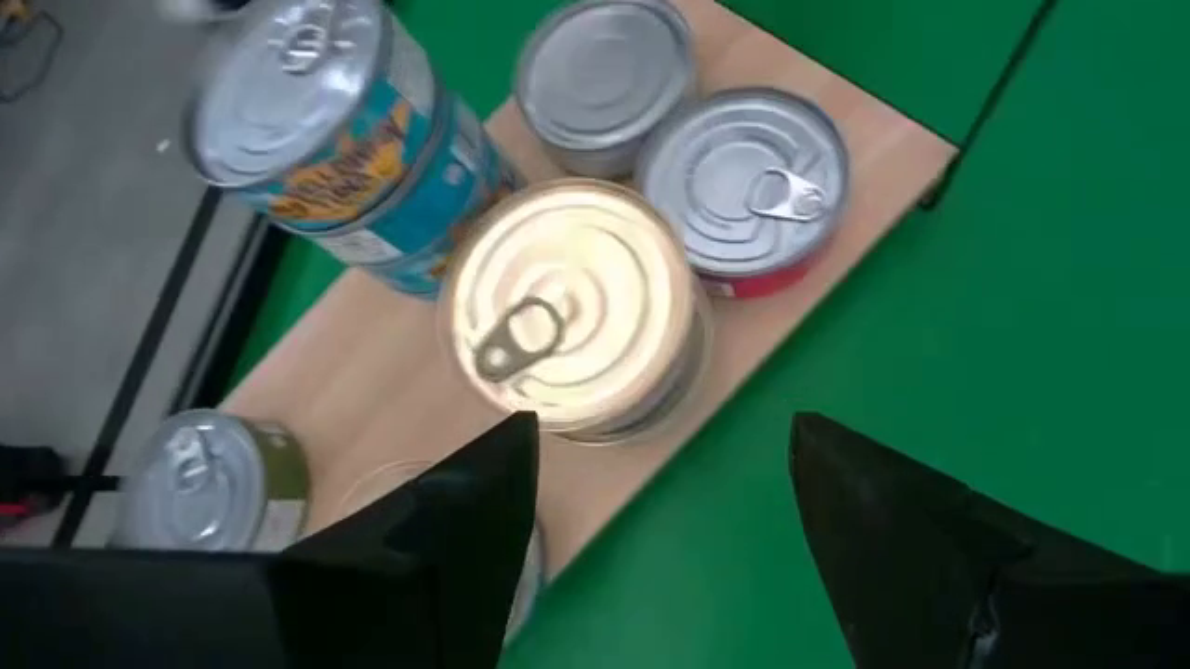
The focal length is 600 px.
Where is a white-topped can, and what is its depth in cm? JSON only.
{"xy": [577, 324], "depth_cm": 19.9}
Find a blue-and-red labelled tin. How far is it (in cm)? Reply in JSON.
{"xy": [311, 112], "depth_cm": 18.8}
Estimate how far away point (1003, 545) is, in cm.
6.1
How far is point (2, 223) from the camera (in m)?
1.918
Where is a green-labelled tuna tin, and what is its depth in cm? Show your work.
Pixel: (216, 489)
Edges: (130, 477), (308, 484)
Size in the image = √((308 − 130)² + (484 − 477)²) = 178 px
Actual size ≈ 9.1 cm
Depth = focal length × actual size ÷ size in the image = 600 × 9.1 ÷ 178 = 30.7 cm
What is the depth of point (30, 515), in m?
1.569
